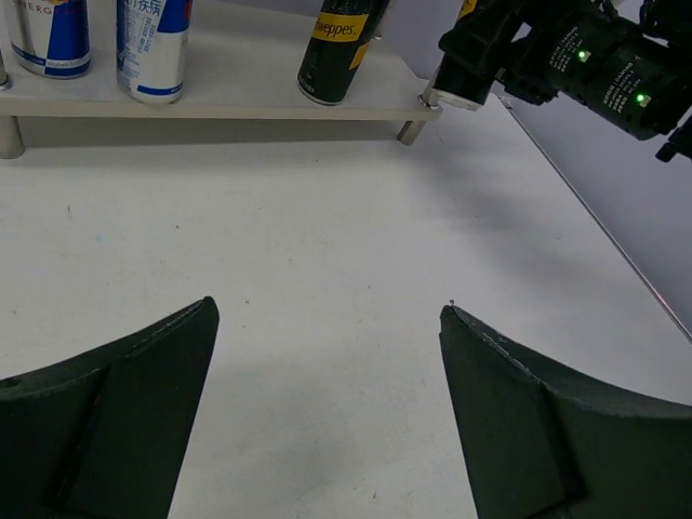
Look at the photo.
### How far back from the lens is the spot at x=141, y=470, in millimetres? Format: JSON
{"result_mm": 96}

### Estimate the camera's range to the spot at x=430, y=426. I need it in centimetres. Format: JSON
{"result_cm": 35.7}

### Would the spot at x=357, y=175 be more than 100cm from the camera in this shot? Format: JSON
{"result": false}

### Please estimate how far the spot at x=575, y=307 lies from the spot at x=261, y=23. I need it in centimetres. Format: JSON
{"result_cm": 53.0}

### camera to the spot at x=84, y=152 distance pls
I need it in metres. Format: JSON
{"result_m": 0.384}

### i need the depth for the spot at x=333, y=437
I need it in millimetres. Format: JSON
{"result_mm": 321}

